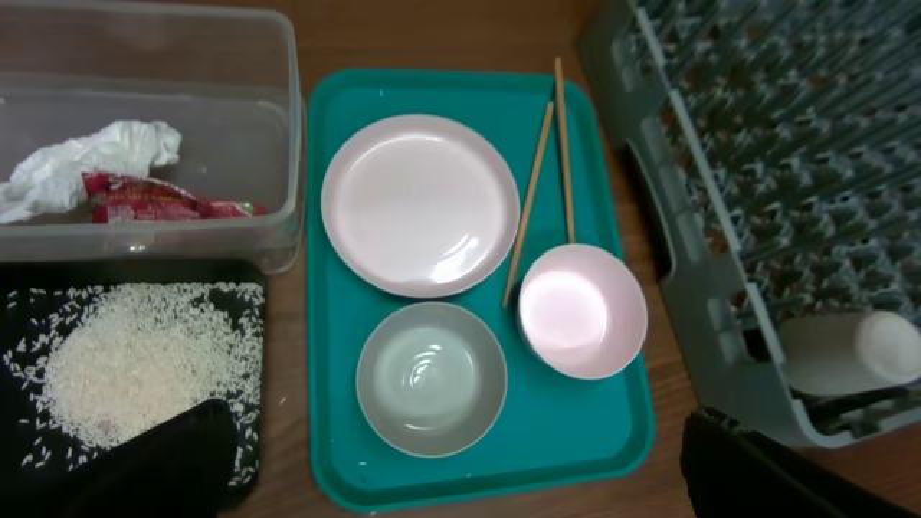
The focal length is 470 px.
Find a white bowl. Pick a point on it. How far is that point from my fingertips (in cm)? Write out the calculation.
Where the fingertips would meet: pixel (456, 426), depth ≈ 9.5 cm
White bowl: pixel (430, 377), depth ≈ 41.2 cm
Ahead = object depth − fingertip depth = 41.2 − 9.5 = 31.7 cm
Right of the fingertips ≈ -2.6 cm
Down from the fingertips ≈ 6.9 cm
Total distance = √(ahead² + right² + down²) = √(31.7² + (-2.6)² + 6.9²) = 32.5 cm
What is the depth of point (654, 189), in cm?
47.5
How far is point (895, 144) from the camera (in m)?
0.529
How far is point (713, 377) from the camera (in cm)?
43.8
